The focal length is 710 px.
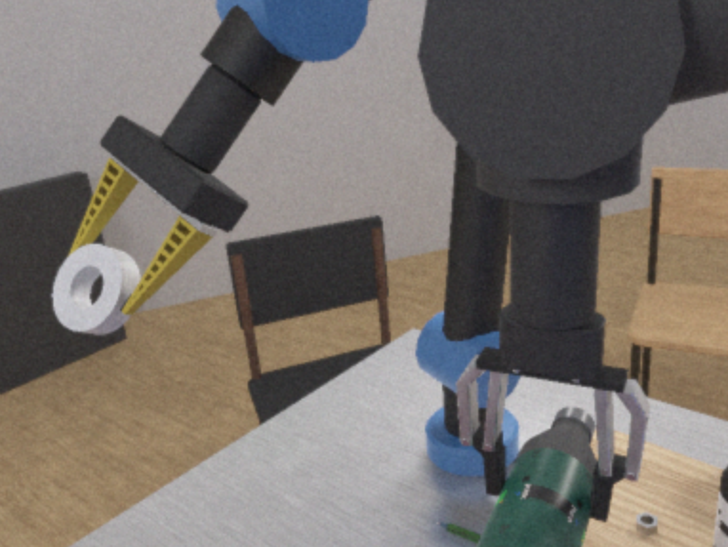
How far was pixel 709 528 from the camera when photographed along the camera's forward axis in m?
0.665

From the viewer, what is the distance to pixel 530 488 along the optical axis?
1.365ft

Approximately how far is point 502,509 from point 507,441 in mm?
376

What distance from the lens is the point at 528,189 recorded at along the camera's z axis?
330 millimetres

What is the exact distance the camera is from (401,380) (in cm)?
98.2

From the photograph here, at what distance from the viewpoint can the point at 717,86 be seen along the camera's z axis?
0.992 ft

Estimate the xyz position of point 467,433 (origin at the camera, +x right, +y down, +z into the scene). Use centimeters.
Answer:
(6.6, 10.0, 44.2)

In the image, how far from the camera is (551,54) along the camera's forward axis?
287 mm

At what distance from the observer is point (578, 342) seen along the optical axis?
378 millimetres

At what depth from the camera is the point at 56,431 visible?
2.707m

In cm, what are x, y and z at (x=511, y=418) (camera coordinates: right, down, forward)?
(17.1, 16.7, 81.1)

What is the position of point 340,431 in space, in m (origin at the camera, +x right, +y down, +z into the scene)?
(-0.027, 0.195, 0.885)

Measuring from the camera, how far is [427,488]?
768 millimetres
